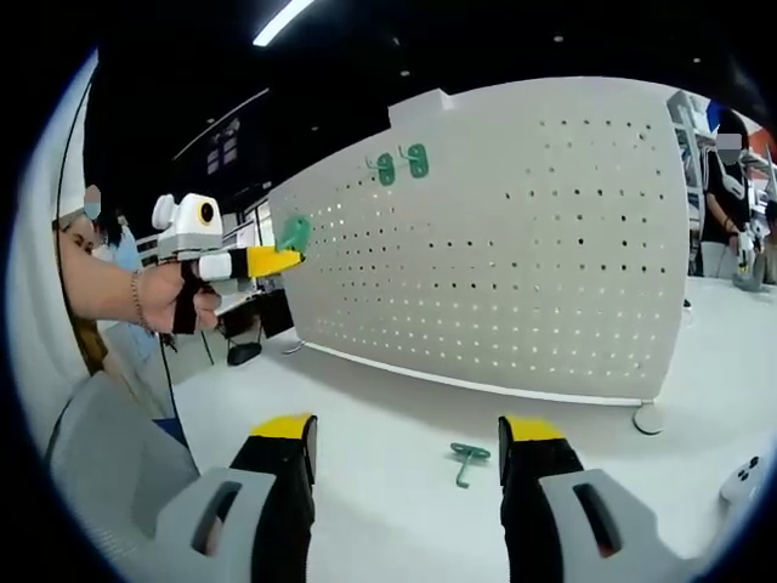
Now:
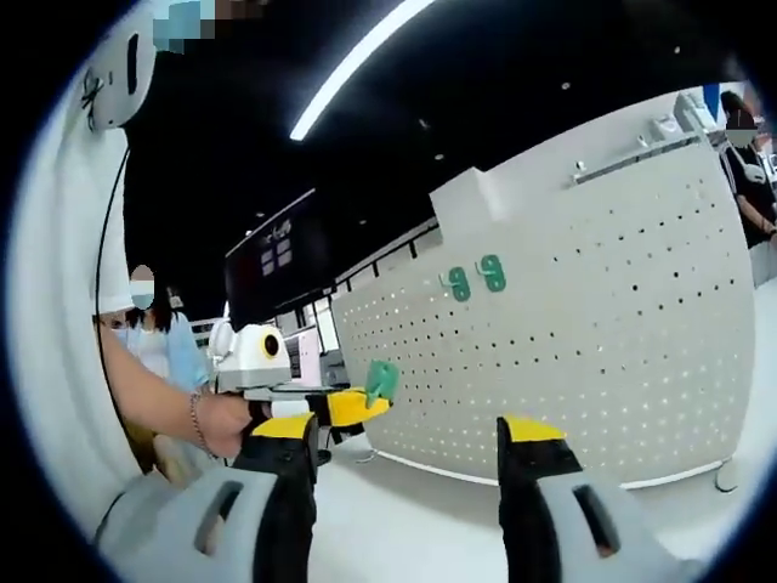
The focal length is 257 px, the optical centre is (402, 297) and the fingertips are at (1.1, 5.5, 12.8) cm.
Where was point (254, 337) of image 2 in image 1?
[192, 204]
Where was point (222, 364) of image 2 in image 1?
[162, 236]
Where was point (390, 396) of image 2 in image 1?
[302, 249]
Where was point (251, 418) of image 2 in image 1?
[184, 281]
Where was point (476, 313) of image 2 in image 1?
[398, 197]
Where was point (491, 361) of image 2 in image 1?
[412, 244]
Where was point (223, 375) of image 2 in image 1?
[162, 245]
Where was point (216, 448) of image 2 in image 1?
[153, 320]
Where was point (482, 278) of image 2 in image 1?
[407, 164]
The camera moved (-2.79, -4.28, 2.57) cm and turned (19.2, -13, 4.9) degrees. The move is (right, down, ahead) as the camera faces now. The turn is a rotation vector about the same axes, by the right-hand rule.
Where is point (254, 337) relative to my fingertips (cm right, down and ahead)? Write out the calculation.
In image 1: (192, 204)
Lens distortion: too large to triangulate
Depth ≈ 22.1 cm
Right of the camera ≈ -14.6 cm
Down from the camera ≈ 3.9 cm
From the fingertips = (right, down, depth) - fingertips = (-14.6, 3.9, 22.1) - (1.1, 5.5, 12.8) = (-15.7, -1.6, 9.3) cm
Between the fingers? no
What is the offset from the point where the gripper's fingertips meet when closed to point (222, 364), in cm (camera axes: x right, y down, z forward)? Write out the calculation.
In image 1: (162, 236)
Lens distortion: too large to triangulate
Depth ≈ 20.2 cm
Right of the camera ≈ -17.8 cm
Down from the camera ≈ 6.6 cm
From the fingertips = (right, down, depth) - fingertips = (-17.8, 6.6, 20.2) - (1.1, 5.5, 12.8) = (-18.9, 1.1, 7.4) cm
Between the fingers? no
